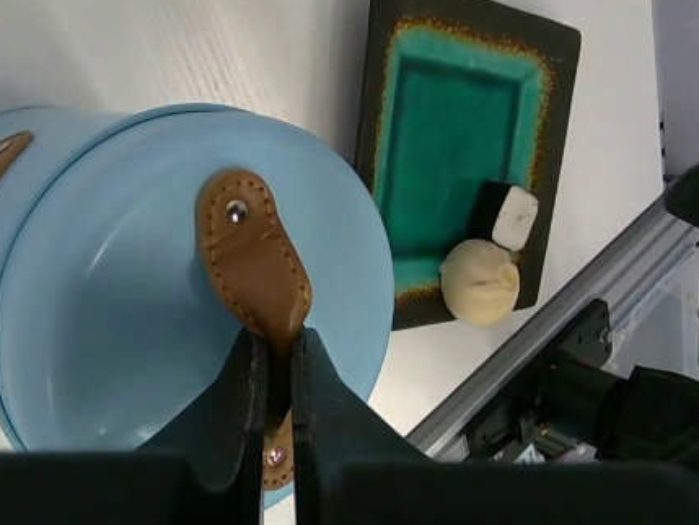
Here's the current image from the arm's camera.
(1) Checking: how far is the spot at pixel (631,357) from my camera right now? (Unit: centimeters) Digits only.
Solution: 68.8
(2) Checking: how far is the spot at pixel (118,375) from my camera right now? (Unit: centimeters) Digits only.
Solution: 13.4
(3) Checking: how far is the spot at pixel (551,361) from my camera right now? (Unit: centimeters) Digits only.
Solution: 56.8
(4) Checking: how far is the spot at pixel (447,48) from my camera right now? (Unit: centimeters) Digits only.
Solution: 39.5
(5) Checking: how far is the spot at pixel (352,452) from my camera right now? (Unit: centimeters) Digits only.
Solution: 7.8
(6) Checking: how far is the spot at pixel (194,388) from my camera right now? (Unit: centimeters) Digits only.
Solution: 14.3
